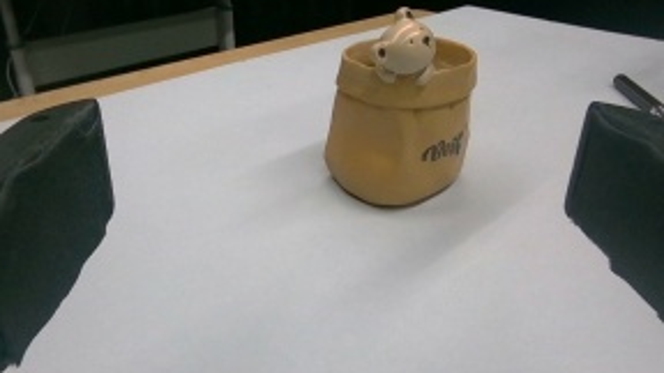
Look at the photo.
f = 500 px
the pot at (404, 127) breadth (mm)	77
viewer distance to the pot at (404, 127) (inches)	10.2
